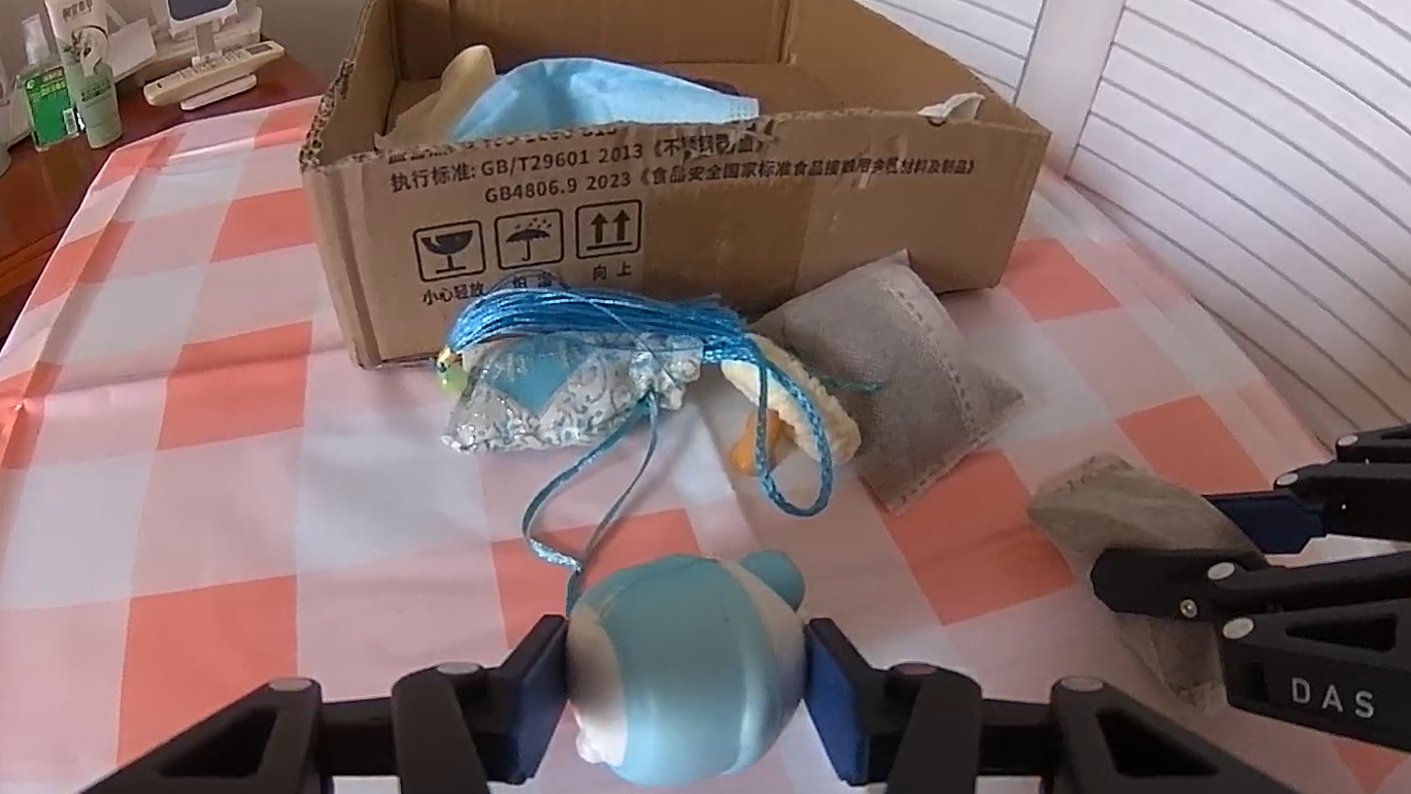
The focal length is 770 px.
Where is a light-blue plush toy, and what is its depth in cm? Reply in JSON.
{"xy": [683, 650], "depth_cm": 12.2}
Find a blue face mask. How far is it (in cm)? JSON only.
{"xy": [557, 91], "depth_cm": 26.7}
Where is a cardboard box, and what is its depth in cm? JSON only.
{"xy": [746, 212], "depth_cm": 23.4}
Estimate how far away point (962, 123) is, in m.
0.228
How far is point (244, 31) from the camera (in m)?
0.587
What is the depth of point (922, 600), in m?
0.199
